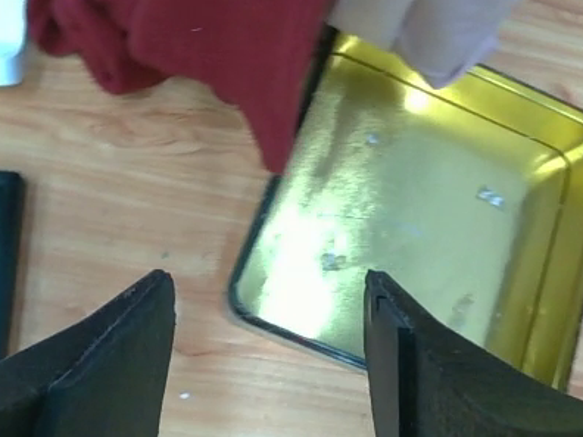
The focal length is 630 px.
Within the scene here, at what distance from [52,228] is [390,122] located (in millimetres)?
198

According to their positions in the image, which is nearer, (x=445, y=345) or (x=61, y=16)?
(x=445, y=345)

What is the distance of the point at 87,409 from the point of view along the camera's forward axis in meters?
0.085

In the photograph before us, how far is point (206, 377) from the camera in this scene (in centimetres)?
32.5

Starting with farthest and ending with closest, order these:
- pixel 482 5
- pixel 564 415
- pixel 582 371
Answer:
pixel 582 371 → pixel 482 5 → pixel 564 415

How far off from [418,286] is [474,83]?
118 millimetres

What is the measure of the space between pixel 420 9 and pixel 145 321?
0.650 ft

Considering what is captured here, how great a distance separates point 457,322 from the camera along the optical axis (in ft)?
1.165

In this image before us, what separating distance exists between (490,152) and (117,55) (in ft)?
0.730

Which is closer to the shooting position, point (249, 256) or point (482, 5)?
point (482, 5)

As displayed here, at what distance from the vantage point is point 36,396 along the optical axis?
0.076 metres

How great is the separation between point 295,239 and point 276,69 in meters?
0.155

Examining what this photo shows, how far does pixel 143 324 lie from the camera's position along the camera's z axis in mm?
115

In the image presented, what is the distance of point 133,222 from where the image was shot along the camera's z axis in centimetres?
33.5

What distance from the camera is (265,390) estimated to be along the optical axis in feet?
1.081

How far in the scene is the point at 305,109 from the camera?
358 mm

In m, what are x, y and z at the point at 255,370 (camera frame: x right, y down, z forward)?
(-0.019, 0.079, 0.331)

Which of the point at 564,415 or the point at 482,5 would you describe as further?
the point at 482,5

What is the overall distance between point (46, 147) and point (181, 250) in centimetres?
9.0

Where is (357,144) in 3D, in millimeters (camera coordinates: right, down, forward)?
(38, -43, 365)

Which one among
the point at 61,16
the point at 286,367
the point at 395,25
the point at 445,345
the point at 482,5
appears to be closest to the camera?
the point at 445,345

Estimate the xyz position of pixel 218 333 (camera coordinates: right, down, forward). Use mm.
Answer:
(-38, 60, 331)

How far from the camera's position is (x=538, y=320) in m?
0.355
